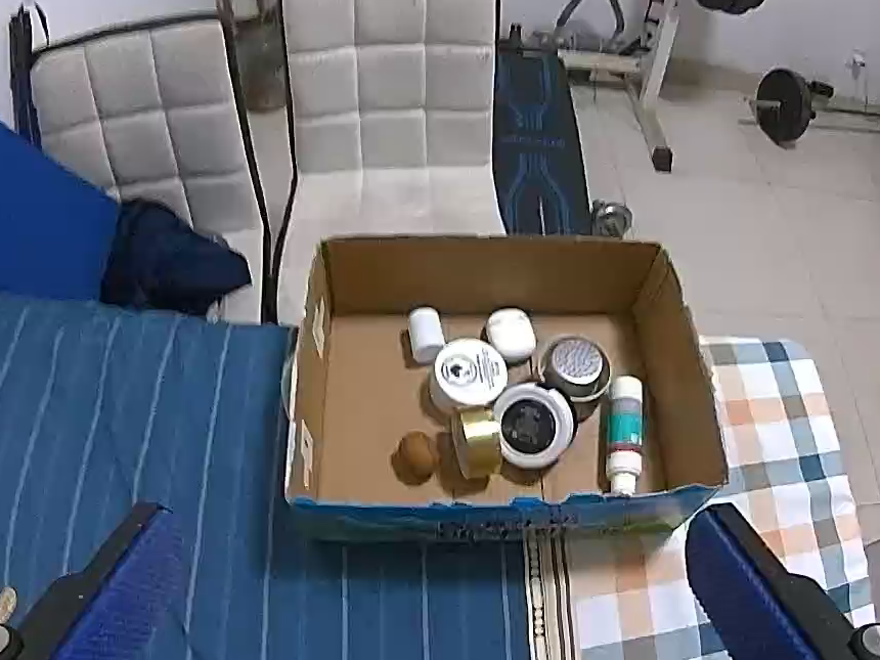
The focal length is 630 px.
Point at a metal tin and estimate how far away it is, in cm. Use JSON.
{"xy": [576, 364], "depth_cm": 54.4}
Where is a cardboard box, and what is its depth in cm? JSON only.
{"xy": [678, 347], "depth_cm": 53.2}
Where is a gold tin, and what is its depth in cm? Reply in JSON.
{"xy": [476, 441], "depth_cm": 50.3}
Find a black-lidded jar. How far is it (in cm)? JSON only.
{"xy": [535, 426], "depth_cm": 52.3}
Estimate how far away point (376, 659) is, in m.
0.450
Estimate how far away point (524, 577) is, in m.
0.493
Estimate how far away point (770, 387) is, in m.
0.605
